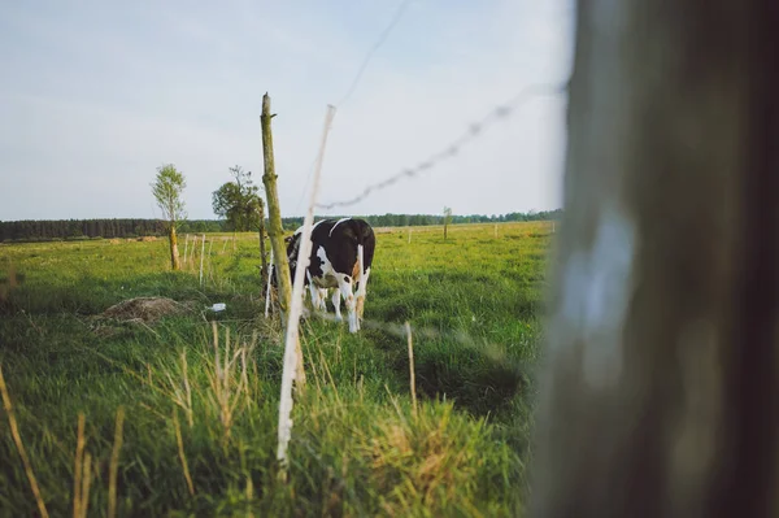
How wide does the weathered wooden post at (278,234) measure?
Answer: Roughly 0.11 metres.
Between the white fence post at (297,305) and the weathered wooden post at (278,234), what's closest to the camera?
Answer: The white fence post.
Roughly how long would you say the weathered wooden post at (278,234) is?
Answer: Roughly 1.98 metres.
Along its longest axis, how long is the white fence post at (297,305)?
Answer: Roughly 1.72 metres.
